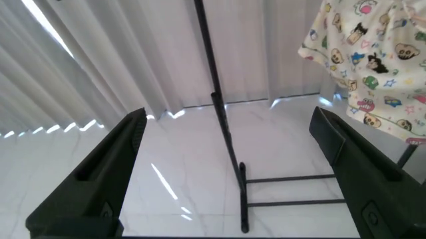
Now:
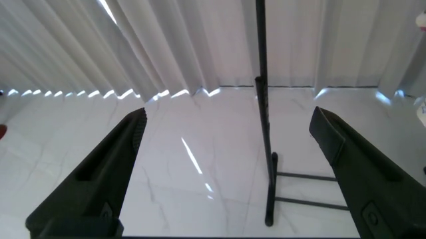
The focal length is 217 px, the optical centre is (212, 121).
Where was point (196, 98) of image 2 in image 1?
[161, 122]
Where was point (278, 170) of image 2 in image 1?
[247, 179]
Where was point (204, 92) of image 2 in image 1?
[168, 115]
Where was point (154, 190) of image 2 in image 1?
[128, 219]
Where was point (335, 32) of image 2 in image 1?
[277, 50]
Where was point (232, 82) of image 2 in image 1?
[195, 103]
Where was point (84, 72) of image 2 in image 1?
[40, 108]
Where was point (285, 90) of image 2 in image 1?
[244, 104]
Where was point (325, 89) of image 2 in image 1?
[278, 100]
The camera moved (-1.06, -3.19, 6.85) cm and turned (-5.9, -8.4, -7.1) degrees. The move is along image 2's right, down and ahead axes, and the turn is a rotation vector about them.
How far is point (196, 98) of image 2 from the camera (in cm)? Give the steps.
In image 1: (161, 122)
Lens distortion: small
Corrected for the turn = (161, 122) rotated by (5.9, 8.4, 7.1) degrees = (195, 96)
Shift in y = 96 - 98 = -2 px, too small to triangulate
Depth by eye: about 176.4 cm
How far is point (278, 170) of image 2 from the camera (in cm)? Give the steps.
In image 1: (247, 179)
Lens distortion: small
Corrected for the turn = (247, 179) rotated by (5.9, 8.4, 7.1) degrees = (273, 163)
Shift in y = 163 - 170 = -7 px, too small to triangulate
Depth by eye: about 122.0 cm
